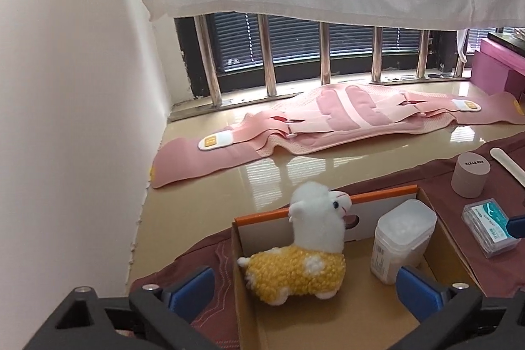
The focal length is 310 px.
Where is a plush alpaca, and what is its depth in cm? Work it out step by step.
Position in the image: (307, 266)
Edges: (265, 302), (350, 199)
Size in pixels = √((350 − 265)² + (302 − 199)²) = 134 px
Real size ≈ 13.5 cm
Distance = focal length × real size / size in pixels = 310 × 13.5 / 134 = 31.2 cm
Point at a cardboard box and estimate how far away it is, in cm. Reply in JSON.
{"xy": [365, 317], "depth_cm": 31.4}
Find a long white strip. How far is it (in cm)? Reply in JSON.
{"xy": [497, 154], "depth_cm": 49.7}
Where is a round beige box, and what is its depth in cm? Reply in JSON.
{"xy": [471, 169], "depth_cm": 41.4}
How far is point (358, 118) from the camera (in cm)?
61.3
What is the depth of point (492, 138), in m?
0.556
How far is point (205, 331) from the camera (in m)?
0.304
